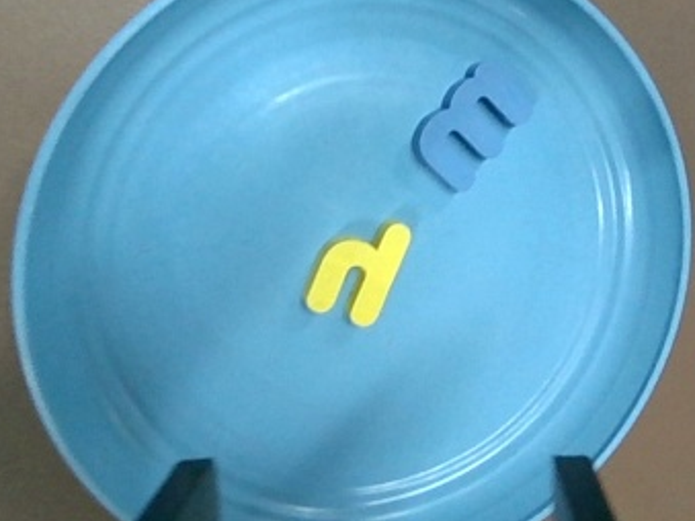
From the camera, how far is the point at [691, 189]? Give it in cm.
26.6 cm

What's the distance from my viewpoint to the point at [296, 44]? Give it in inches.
8.8 in

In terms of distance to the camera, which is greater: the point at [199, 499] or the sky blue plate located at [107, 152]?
The sky blue plate located at [107, 152]

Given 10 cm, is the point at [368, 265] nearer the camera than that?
No

